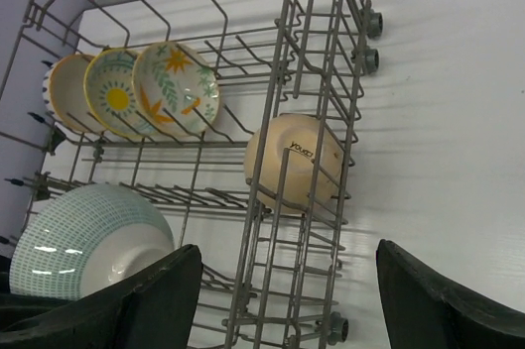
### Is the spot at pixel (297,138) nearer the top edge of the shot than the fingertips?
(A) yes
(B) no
(A)

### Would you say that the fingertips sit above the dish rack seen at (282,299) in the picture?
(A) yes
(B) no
(A)

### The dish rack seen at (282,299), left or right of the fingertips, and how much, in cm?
left: 1.8 cm

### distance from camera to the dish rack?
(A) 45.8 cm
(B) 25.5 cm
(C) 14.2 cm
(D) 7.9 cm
(A)

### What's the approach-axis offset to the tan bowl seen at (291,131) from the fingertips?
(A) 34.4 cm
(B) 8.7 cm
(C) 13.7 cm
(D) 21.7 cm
(D)

